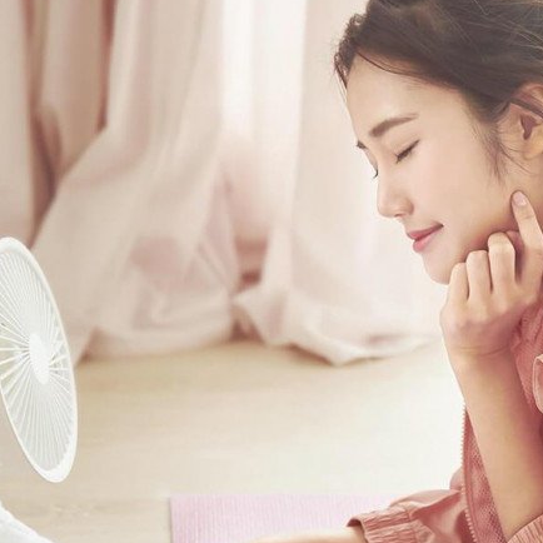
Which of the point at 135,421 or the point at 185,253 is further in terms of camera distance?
the point at 185,253

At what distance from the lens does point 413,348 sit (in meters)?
2.82

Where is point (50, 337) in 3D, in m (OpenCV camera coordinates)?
(-0.23, 0.07, 1.57)

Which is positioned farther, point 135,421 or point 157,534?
point 135,421

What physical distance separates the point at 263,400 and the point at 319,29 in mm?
727

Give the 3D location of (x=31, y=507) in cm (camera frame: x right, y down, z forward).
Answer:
(-32, 32, 201)

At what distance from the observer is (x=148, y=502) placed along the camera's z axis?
2.04 m

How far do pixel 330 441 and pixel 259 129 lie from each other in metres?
0.94

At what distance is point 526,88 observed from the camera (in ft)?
5.02

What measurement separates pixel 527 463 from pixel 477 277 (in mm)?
201

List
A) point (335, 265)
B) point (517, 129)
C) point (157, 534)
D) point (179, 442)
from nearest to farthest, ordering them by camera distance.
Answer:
point (517, 129)
point (157, 534)
point (179, 442)
point (335, 265)

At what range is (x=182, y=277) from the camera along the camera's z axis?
2923mm

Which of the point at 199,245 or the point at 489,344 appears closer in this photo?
the point at 489,344

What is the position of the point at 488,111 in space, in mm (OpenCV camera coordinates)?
(226, -166, 1542)

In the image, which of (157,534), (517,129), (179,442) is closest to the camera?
(517,129)

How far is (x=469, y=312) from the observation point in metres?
1.55

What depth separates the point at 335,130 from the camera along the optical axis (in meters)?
2.81

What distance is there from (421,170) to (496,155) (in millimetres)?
80

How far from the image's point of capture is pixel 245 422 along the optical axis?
2401 mm

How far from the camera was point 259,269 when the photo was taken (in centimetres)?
308

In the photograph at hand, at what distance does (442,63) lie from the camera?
5.03 ft

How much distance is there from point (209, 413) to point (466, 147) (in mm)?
1013

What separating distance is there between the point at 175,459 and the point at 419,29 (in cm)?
91
